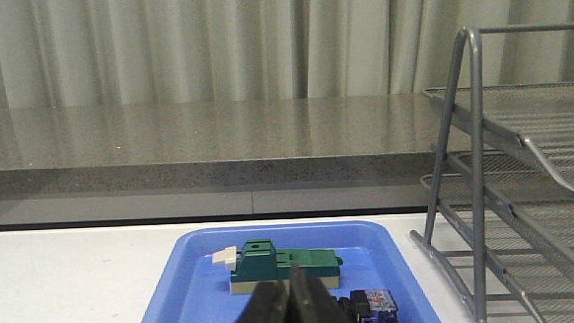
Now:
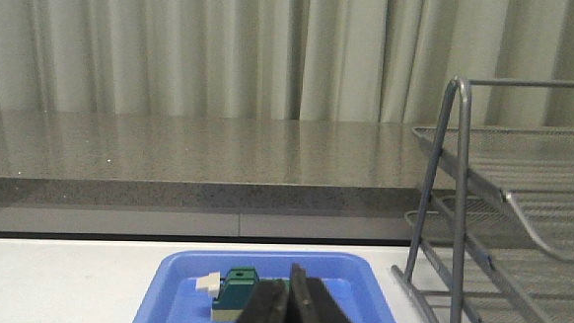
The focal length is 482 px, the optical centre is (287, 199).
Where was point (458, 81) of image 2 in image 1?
[466, 31]
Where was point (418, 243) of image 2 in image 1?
[436, 204]
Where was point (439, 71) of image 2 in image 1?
[447, 37]
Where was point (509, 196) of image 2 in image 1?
[527, 140]
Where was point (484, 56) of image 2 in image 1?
[493, 18]
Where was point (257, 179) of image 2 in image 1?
[268, 154]
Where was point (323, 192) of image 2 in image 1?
[336, 162]
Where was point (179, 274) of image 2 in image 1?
[195, 251]
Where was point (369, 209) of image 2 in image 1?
[383, 177]
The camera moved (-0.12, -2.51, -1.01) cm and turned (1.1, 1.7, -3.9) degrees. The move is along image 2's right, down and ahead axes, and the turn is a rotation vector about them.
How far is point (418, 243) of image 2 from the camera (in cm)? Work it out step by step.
In image 1: (436, 204)
Lens distortion: small
With the camera's turn undone = (436, 204) rotated by (-1.1, -1.7, 3.9) degrees = (420, 223)
Parallax in y = 223 - 243 = -20 px
Pixels from centre = 223 - 199 = 24 px
Depth = (focal length * move down - pixels from centre * move ahead) / parallax = (482 * (-2.51) - 24 * (-1.01)) / (-20) = (-1209.82 - (-24.24)) / (-20) = -1185.58 / (-20) = 59.3 cm
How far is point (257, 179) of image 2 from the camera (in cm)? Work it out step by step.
In image 1: (268, 154)
Lens distortion: small
With the camera's turn undone = (268, 154) rotated by (-1.1, -1.7, 3.9) degrees = (257, 162)
Parallax in y = 162 - 179 = -17 px
Pixels from centre = 162 - 199 = -37 px
Depth = (focal length * move down - pixels from centre * move ahead) / parallax = (482 * (-2.51) - (-37) * (-1.01)) / (-17) = (-1209.82 - 37.37) / (-17) = -1247.19 / (-17) = 73.4 cm
